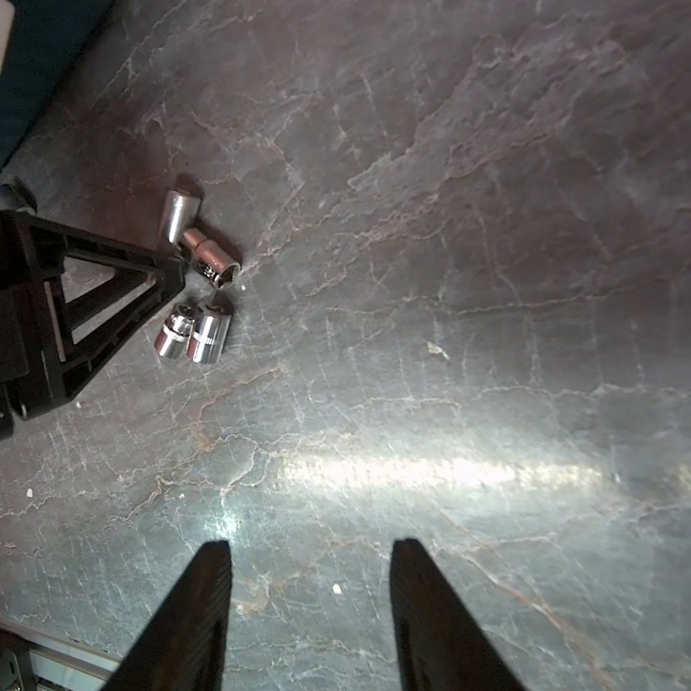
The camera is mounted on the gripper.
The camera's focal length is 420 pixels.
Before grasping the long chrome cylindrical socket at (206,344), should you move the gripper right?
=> No.
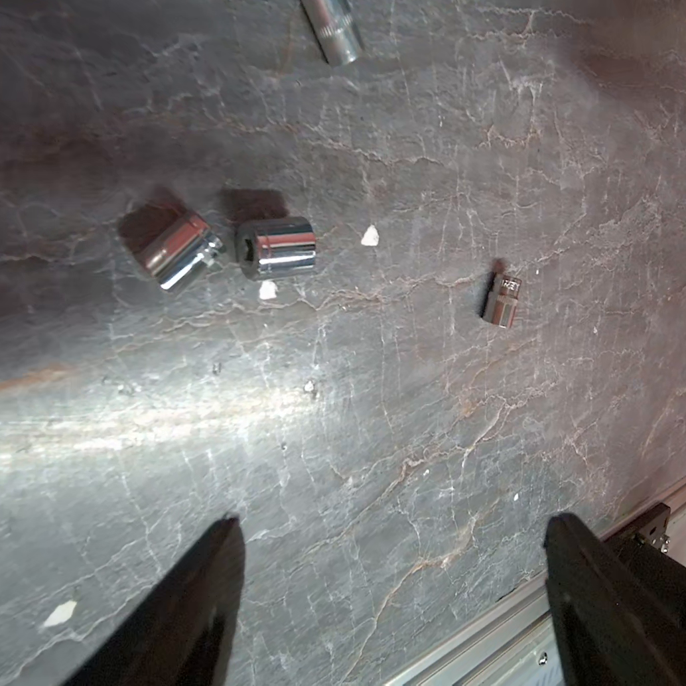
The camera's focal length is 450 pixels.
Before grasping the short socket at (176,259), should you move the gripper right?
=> No.
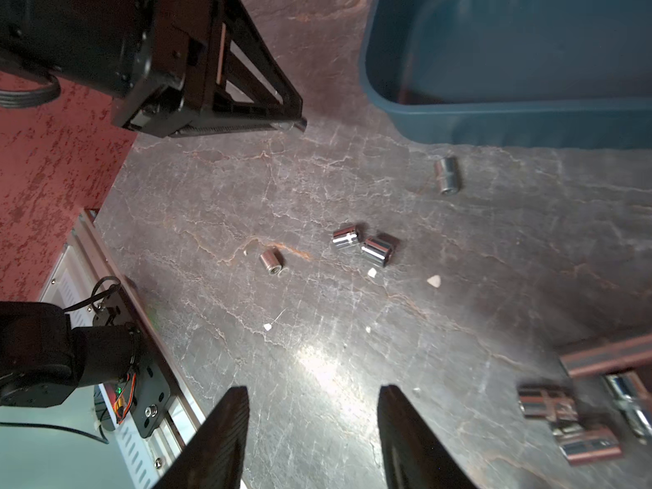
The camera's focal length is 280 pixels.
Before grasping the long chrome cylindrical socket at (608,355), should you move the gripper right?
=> Yes.
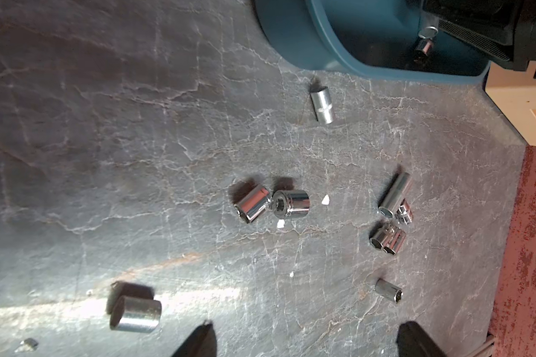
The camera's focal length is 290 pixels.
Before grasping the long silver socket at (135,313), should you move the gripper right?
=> No.
